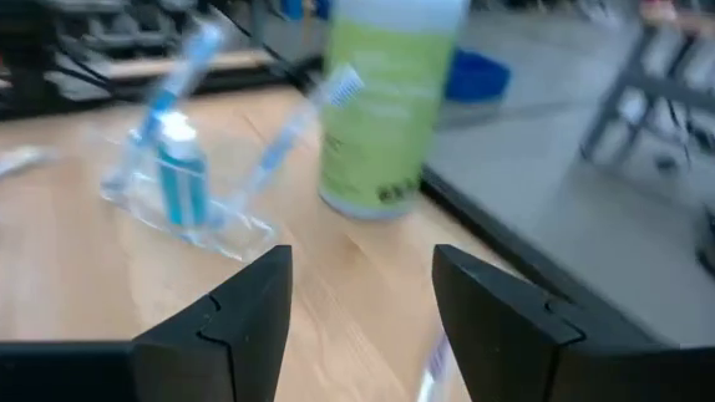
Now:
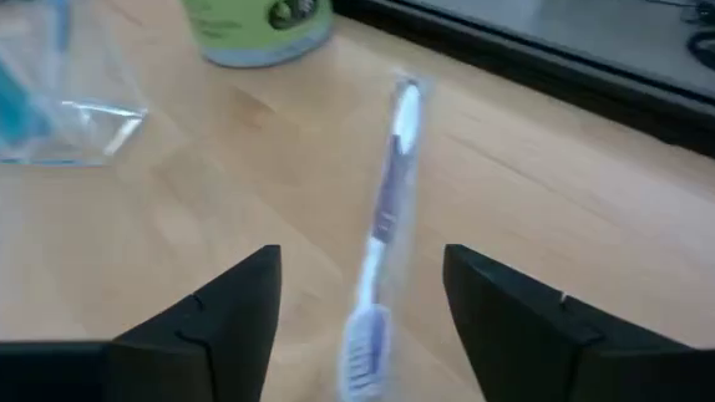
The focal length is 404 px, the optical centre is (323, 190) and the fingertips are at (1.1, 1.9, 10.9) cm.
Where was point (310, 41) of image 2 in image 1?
[397, 214]
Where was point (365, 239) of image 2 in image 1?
[423, 373]
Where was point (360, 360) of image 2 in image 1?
out of view
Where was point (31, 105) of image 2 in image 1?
[215, 208]
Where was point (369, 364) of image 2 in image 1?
out of view
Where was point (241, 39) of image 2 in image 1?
[356, 199]
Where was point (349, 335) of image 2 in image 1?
out of view
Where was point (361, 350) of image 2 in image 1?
out of view
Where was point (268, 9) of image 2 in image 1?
[380, 187]
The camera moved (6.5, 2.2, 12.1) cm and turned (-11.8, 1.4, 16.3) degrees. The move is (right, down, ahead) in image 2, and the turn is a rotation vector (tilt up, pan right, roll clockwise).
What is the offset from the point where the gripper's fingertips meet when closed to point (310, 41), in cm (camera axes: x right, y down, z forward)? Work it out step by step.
Same point in image 1: (397, 214)
Lens distortion: small
Without the rotation = (397, 214) rotated by (11.8, -1.4, -16.3) degrees = (380, 111)
Disparity in x = 380 - 310 = 70 px
Pixels from centre = 380 - 323 = 57 px
Depth = (focal length · move right - pixels from centre · move ahead) / disparity = (404 · 6.5 - 57 · 12.1) / 70 = (2626 - 689.7) / 70 = 1936.3 / 70 = 27.7 cm
Right of the camera = (x - centre x) · depth / focal length = (310 - 323) · 27.7 / 404 = -0.9 cm
Down from the camera = (y - centre y) · depth / focal length = (41 - 190) · 27.7 / 404 = -10.2 cm
From the fingertips = (right, down, depth) - fingertips = (-0.9, -10.2, 27.7) - (1.1, 1.9, 10.9) = (-2.0, -12.1, 16.8) cm
Is that point where the fingertips would close? no
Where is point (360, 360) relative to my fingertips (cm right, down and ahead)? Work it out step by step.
Same point in image 1: out of view, so can't triangulate
Estimated depth ≈ 12.7 cm
Right of the camera = (x - centre x) · depth / focal length = (360 - 323) · 12.7 / 404 = 1.2 cm
Down from the camera = (y - centre y) · depth / focal length = (360 - 190) · 12.7 / 404 = 5.3 cm
From the fingertips = (right, down, depth) - fingertips = (1.2, 5.3, 12.7) - (1.1, 1.9, 10.9) = (0.1, 3.4, 1.8) cm
Is that point where the fingertips would close? no
